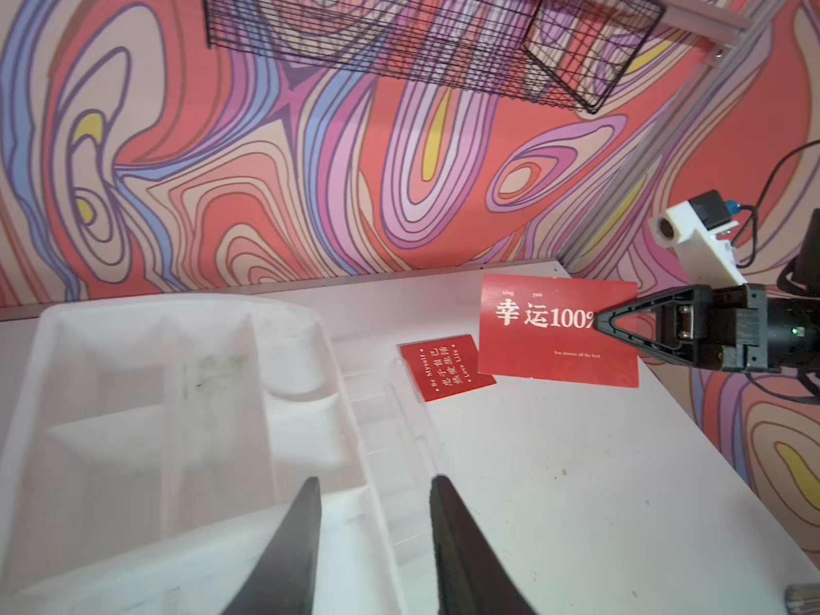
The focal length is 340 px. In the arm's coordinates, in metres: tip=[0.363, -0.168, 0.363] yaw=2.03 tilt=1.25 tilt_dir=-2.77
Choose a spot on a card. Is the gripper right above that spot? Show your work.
Card: pixel (539, 336)
Where the gripper would land: (291, 612)
Error right in the picture ≈ 0.196 m
Error up in the picture ≈ 0.182 m
Picture right, in the arm's axes = (cos(yaw), sin(yaw)) = (cos(2.03), sin(2.03)) = (-0.443, 0.896)
Picture up, in the arm's axes = (-sin(yaw), cos(yaw)) = (-0.896, -0.443)
Move = error right × picture right + error up × picture up = 0.196 × (-0.443, 0.896) + 0.182 × (-0.896, -0.443) = (-0.250, 0.095) m
Goal = tip + move = (0.363, -0.168) + (-0.250, 0.095) = (0.113, -0.073) m
Distance to move = √((-0.250)² + 0.095²) = 0.267 m
Lined up (within 0.02 m)? 0.267 ≥ 0.02, so no
